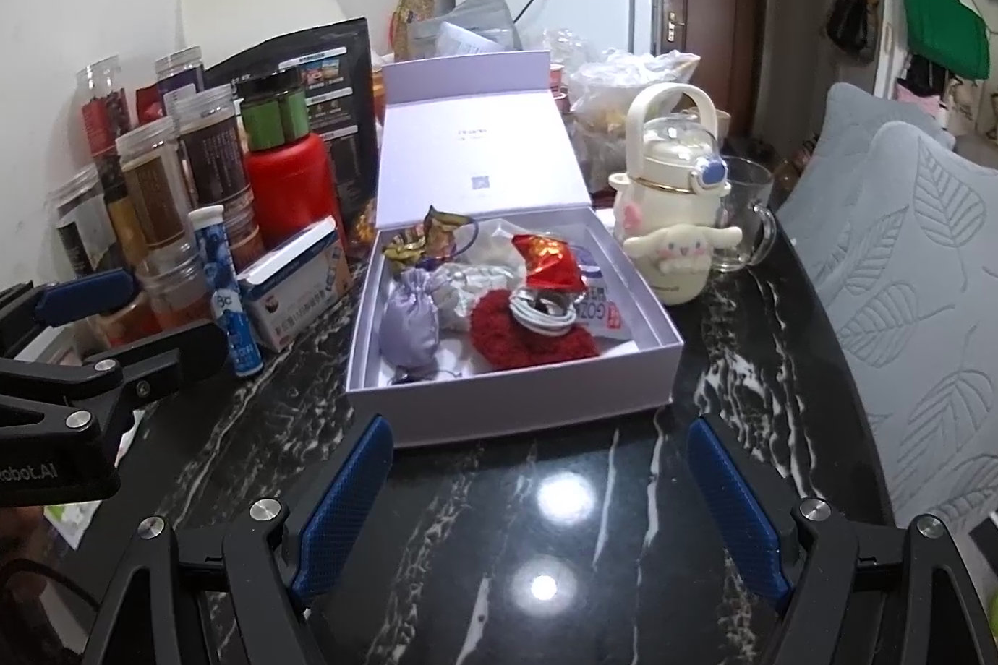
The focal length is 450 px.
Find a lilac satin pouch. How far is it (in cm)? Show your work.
Position in the image: (409, 325)
Edge pixels: (403, 371), (419, 270)
Apparent size = √((419 - 403)² + (371 - 270)²) = 102 px
Physical size ≈ 7.9 cm
Depth = focal length · physical size / apparent size = 450 · 7.9 / 102 = 34.9 cm
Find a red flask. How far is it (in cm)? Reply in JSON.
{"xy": [290, 191], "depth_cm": 38.7}
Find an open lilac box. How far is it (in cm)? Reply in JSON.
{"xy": [514, 412], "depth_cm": 28.4}
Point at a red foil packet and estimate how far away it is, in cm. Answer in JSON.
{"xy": [550, 260], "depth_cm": 33.4}
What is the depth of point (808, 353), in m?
0.351
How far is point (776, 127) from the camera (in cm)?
307.6
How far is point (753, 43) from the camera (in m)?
3.091
